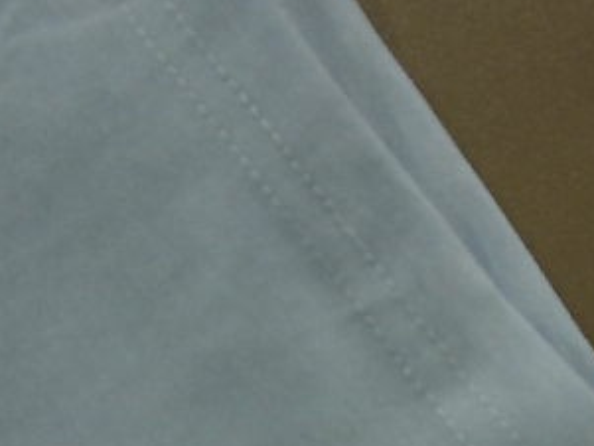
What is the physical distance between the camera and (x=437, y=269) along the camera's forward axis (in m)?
0.147

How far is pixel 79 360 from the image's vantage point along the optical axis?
0.492 feet

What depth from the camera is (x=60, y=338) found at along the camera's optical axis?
0.495 ft

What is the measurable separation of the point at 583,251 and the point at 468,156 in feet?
0.079

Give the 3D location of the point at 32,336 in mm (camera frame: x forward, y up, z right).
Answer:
(151, -19, -43)

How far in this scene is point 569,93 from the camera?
0.490 ft

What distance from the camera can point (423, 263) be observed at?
14.7 cm

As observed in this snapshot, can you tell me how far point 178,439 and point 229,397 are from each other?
1.1 centimetres

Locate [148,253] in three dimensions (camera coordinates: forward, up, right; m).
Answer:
(0.152, -0.005, -0.024)

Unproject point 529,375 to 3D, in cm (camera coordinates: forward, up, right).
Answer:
(14.3, -2.4, 3.7)

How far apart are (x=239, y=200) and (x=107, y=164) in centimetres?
2.3

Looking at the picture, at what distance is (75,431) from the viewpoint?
14.8 cm

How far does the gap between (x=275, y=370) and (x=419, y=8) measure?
0.064m

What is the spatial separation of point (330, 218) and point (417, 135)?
2.0cm

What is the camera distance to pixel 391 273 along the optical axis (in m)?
0.148

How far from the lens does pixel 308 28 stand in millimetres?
154

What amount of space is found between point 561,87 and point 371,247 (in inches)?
1.61

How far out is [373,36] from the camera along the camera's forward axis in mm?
153
